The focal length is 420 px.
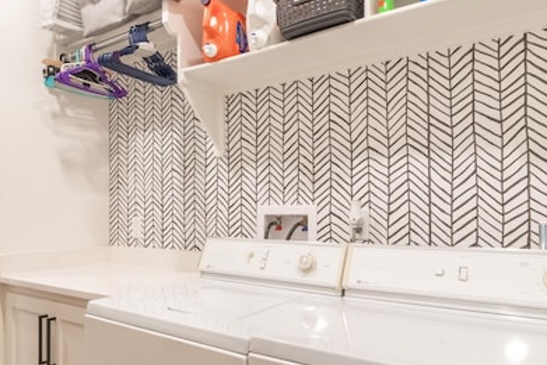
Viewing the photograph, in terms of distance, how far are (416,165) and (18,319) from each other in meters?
1.68

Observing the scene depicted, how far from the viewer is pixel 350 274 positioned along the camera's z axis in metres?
1.23

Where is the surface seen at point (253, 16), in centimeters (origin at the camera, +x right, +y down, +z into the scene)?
(-7, -54, 143)

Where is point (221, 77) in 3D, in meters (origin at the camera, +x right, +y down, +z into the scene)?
(-0.21, -0.41, 1.70)

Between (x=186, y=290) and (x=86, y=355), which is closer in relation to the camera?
(x=86, y=355)

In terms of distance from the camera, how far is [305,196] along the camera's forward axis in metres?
1.63

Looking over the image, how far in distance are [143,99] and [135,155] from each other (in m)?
0.29

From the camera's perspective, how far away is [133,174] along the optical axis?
84.8 inches

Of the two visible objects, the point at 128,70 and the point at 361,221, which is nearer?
the point at 361,221

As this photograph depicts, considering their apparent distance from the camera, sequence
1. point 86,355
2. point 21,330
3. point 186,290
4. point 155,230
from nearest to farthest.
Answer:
point 86,355
point 186,290
point 21,330
point 155,230

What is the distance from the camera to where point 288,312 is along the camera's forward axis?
1052 mm

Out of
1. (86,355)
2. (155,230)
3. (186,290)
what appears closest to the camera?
(86,355)

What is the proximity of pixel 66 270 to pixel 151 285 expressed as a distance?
664mm

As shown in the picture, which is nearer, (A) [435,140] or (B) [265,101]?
(A) [435,140]

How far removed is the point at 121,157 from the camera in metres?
2.21

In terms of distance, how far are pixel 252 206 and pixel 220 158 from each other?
0.90 ft

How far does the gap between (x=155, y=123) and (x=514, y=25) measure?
1483 millimetres

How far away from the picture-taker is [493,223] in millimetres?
1326

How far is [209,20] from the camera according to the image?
152cm

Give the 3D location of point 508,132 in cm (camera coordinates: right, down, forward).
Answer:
(68, -14, 133)

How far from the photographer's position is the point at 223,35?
4.98 feet

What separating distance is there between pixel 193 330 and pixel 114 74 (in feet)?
5.34

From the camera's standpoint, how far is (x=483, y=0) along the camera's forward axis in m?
1.18
